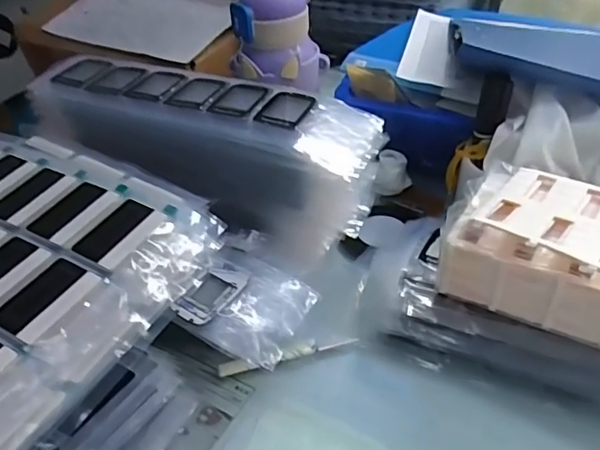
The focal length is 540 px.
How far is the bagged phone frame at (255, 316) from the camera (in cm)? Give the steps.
Endpoints: (178, 299), (281, 360)
True size ≈ 8.7 cm
Apparent size = √((281 − 178)² + (360 − 299)²) = 120 px
Depth = focal length × true size ÷ apparent size = 540 × 8.7 ÷ 120 = 39.1 cm
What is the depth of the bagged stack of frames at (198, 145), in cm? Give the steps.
Endpoints: (41, 74), (368, 214)
True size ≈ 31.2 cm
Apparent size = √((368 − 41)² + (214 − 74)²) = 356 px
Depth = focal length × true size ÷ apparent size = 540 × 31.2 ÷ 356 = 47.3 cm
